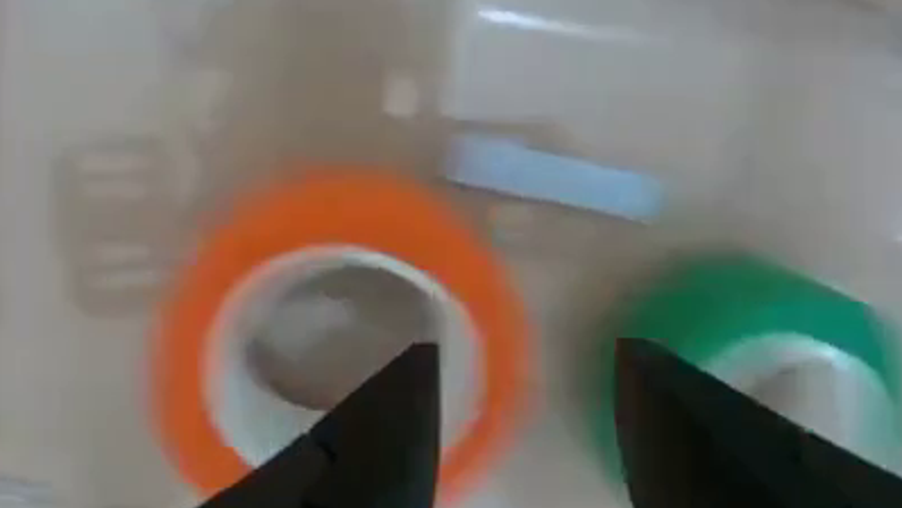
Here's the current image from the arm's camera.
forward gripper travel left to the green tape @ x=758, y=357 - 3.3 centimeters
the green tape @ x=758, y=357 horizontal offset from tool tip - right 5.0 centimeters
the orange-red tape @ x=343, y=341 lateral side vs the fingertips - left
